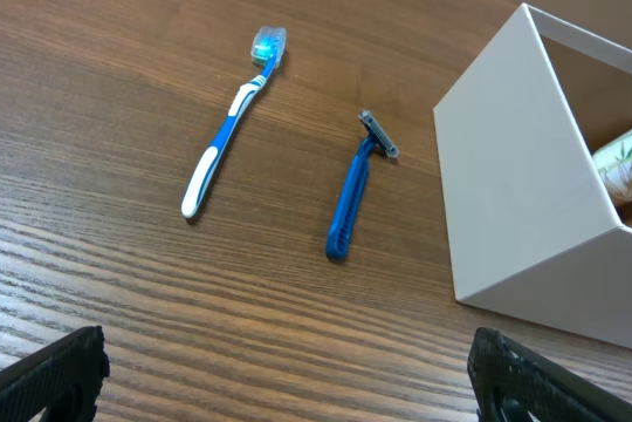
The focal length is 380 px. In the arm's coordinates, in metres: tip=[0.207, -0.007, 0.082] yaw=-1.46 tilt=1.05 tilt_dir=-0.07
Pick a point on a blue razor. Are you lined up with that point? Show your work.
Blue razor: pixel (344, 217)
Going straight down, the gripper lands at: (222, 393)
Error right in the image: about 0.064 m
Error up in the image: about 0.101 m
Image right, in the arm's axes = (cos(yaw), sin(yaw)) = (cos(-1.46), sin(-1.46)) = (0.111, -0.994)
Image up, in the arm's axes = (-sin(yaw), cos(yaw)) = (0.994, 0.111)
Move = error right * image right + error up * image up = 0.064 * (0.111, -0.994) + 0.101 * (0.994, 0.111) = (0.107, -0.052) m
Target = tip + move = (0.207, -0.007) + (0.107, -0.052) = (0.314, -0.059) m
Length of the move = sqrt(0.107^2 + (-0.052)^2) = 0.119 m
Lined up (within 0.02 m)? 0.119 >= 0.02, so no
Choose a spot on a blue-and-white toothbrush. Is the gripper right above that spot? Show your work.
Blue-and-white toothbrush: pixel (269, 41)
Going straight down, the gripper lands at: (222, 393)
Error right in the image: about 0.009 m
Error up in the image: about 0.253 m
Image right, in the arm's axes = (cos(yaw), sin(yaw)) = (cos(-1.46), sin(-1.46)) = (0.111, -0.994)
Image up, in the arm's axes = (-sin(yaw), cos(yaw)) = (0.994, 0.111)
Move = error right * image right + error up * image up = 0.009 * (0.111, -0.994) + 0.253 * (0.994, 0.111) = (0.252, 0.019) m
Target = tip + move = (0.207, -0.007) + (0.252, 0.019) = (0.459, 0.012) m
Length of the move = sqrt(0.252^2 + 0.019^2) = 0.253 m
Lined up (within 0.02 m)? 0.253 >= 0.02, so no
